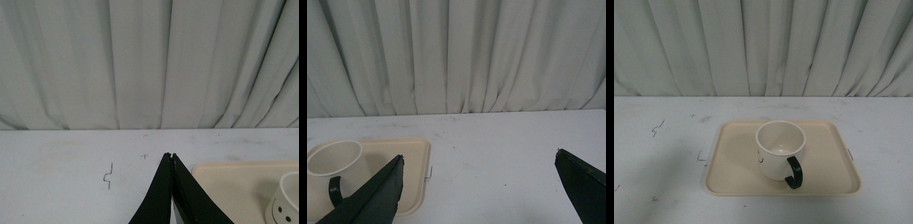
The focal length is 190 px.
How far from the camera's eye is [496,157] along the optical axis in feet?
1.53

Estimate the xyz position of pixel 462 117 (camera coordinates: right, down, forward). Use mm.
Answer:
(21, 11, 627)

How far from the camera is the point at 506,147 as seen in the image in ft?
1.63

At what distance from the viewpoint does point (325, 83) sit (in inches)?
21.07

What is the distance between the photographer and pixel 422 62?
1.668ft

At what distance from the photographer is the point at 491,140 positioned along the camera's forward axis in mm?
523

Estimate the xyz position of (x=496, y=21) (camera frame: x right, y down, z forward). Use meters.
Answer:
(0.101, -0.239, 0.476)

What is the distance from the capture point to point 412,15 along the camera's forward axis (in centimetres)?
43.7

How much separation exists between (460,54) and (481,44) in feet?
0.22

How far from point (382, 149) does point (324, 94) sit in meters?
0.26

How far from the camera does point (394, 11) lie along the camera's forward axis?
43.8 centimetres

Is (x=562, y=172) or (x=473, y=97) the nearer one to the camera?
(x=562, y=172)

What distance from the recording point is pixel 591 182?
0.244ft

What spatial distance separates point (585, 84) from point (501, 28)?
34.1cm

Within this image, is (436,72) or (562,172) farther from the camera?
(436,72)

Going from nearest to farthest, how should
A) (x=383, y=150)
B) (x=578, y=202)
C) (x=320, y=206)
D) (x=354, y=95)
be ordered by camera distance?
(x=578, y=202)
(x=320, y=206)
(x=383, y=150)
(x=354, y=95)

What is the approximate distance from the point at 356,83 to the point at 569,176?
59.3cm

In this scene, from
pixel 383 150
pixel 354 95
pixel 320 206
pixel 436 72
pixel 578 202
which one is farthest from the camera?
pixel 354 95

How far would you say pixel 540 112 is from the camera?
0.65 metres

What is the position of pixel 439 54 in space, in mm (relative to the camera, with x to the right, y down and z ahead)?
(-45, -162, 504)

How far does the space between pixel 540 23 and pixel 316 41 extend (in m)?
0.57

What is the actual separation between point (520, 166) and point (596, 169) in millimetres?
386

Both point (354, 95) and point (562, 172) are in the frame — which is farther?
point (354, 95)
